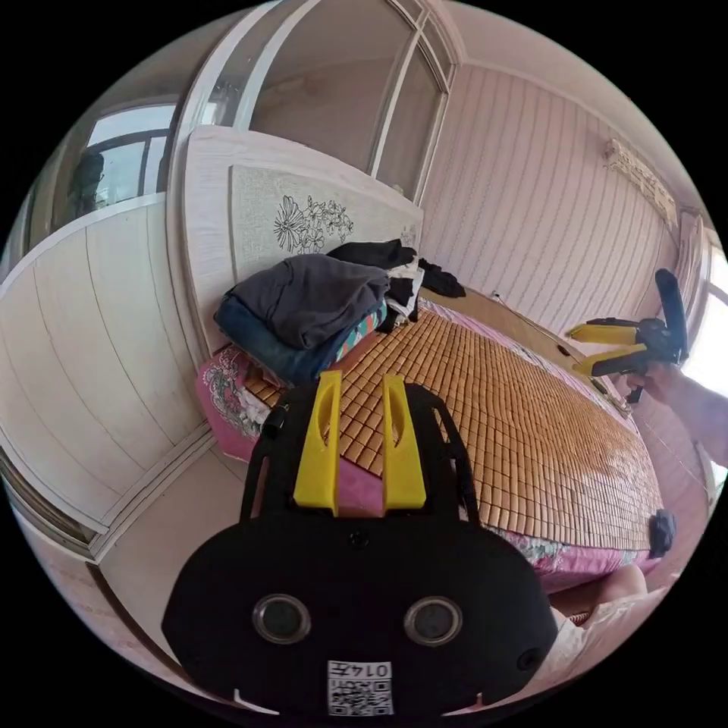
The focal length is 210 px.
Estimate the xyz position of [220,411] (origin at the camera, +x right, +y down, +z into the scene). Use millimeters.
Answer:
(-351, 94, 433)

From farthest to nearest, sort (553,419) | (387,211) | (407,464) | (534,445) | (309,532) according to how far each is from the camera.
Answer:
(387,211)
(553,419)
(534,445)
(407,464)
(309,532)

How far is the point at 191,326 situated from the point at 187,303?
3.00 inches

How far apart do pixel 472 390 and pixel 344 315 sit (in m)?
0.412

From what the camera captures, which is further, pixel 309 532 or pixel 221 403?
pixel 221 403

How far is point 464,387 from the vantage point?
1.827ft

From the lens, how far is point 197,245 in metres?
0.318

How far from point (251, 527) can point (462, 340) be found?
872mm

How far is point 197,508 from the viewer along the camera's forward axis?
567 millimetres

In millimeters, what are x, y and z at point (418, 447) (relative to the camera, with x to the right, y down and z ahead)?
(20, 29, 78)

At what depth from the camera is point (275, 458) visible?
2.79 inches

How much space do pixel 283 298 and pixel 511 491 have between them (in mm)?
582

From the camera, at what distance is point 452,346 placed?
728 mm

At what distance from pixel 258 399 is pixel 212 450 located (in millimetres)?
682

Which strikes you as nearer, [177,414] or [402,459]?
[402,459]

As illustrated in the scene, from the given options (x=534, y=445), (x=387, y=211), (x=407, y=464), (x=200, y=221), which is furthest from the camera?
(x=387, y=211)

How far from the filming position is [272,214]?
43.6 cm

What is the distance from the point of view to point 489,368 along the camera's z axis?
67.8cm

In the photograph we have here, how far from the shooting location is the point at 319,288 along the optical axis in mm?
401

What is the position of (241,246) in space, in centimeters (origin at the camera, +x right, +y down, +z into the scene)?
(-30.5, -30.2, 41.2)

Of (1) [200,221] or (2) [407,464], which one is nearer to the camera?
(2) [407,464]

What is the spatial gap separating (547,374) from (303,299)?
3.469ft

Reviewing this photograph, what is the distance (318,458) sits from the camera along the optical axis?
72 millimetres
